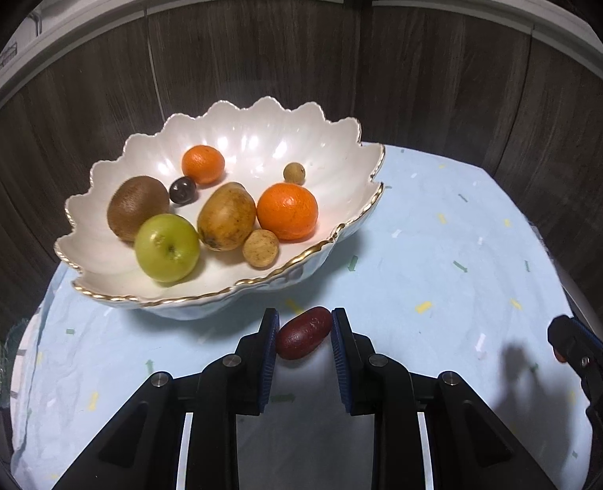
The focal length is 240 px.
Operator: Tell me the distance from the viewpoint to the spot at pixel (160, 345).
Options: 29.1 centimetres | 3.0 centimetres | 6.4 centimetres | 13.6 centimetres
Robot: 13.6 centimetres
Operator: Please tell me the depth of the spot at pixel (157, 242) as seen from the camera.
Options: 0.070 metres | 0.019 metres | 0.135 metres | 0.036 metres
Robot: 0.135 metres
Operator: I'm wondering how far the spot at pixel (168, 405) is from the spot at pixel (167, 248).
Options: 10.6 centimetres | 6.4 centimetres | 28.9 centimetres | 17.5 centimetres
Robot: 10.6 centimetres
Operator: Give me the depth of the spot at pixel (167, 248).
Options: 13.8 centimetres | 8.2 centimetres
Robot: 13.8 centimetres
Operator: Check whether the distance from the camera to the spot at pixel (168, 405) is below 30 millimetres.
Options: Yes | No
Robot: No
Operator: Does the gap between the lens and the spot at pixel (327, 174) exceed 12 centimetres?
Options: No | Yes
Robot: Yes
